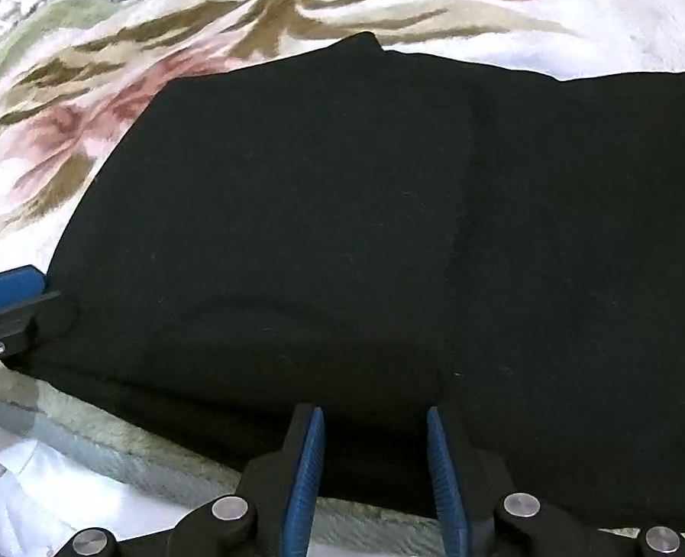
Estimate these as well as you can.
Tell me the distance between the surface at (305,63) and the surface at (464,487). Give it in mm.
220
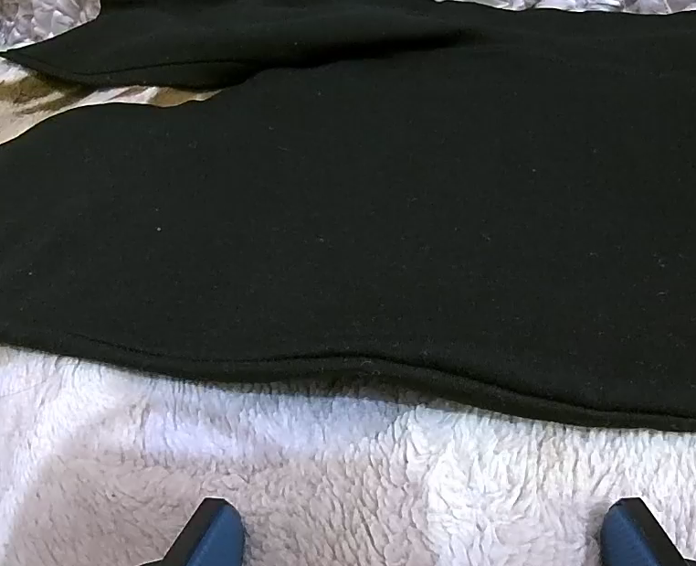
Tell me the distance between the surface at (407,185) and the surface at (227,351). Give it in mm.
72
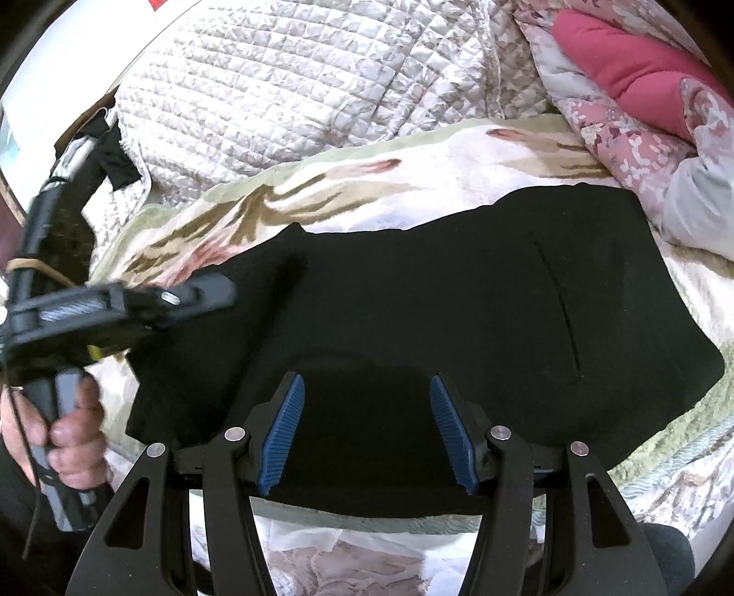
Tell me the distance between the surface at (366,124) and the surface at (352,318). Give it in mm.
381
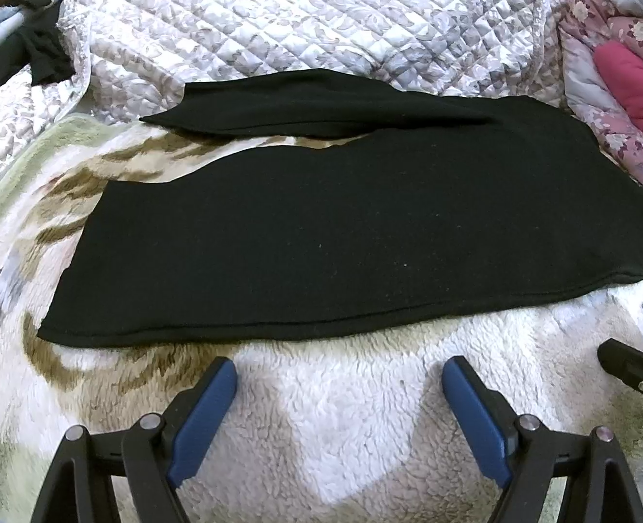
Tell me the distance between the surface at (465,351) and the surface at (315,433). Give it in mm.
69
